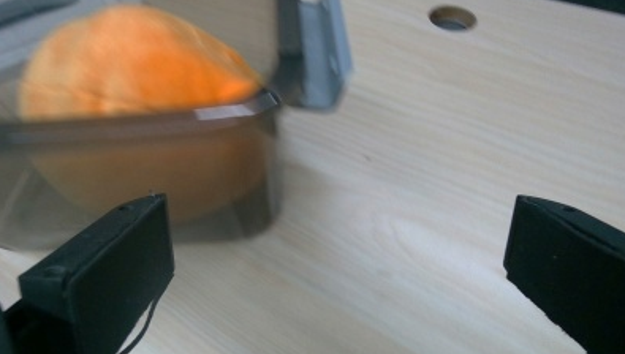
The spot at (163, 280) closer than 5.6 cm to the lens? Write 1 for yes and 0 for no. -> 0
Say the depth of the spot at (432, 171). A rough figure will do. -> About 26 cm.
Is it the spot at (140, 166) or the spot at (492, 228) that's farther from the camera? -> The spot at (492, 228).
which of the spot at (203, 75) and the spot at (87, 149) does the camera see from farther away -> The spot at (203, 75).
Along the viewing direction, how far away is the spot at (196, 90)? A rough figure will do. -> About 15 cm.
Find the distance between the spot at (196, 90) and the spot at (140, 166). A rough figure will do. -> About 4 cm.
